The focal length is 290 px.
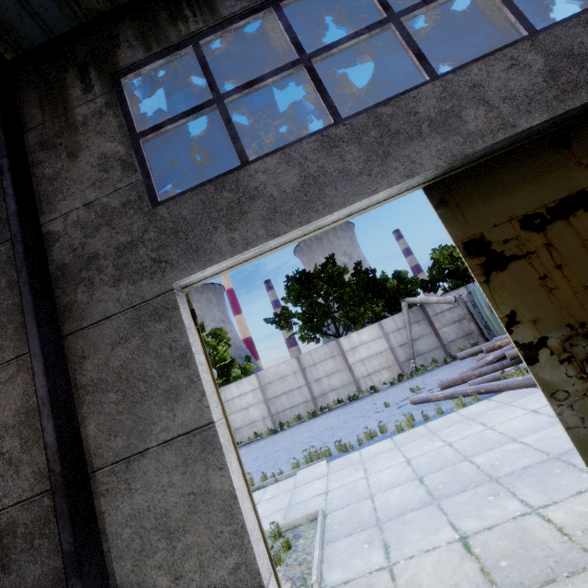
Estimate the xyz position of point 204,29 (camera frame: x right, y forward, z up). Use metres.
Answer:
(-1.12, 3.68, 3.31)

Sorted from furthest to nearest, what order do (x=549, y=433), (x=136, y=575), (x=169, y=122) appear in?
(x=549, y=433) → (x=169, y=122) → (x=136, y=575)

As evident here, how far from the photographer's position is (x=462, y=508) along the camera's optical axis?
173 inches

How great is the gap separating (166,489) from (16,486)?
1.49 meters

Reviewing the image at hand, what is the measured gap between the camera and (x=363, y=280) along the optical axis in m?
21.6

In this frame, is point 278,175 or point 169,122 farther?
point 169,122

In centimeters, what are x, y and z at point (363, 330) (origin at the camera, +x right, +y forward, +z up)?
(452, 1914, -236)

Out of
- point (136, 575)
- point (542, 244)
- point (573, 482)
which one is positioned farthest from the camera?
point (573, 482)

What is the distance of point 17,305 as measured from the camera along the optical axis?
3.16 meters

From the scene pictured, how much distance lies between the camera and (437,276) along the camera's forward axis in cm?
2216

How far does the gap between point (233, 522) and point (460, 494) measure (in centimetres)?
415

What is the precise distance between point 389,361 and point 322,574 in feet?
50.1

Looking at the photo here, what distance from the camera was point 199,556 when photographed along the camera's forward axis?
242 centimetres

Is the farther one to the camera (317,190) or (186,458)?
(317,190)

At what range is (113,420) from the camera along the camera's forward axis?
275 centimetres

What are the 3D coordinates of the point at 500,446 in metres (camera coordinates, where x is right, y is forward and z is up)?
(4.00, 5.70, -2.95)

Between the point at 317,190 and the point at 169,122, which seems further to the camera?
the point at 169,122

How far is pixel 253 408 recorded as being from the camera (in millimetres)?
18938

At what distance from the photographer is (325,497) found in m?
6.59

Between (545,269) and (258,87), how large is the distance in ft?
11.8

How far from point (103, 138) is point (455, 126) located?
3.90 metres

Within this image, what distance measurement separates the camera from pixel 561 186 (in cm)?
286

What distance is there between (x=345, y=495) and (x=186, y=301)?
226 inches
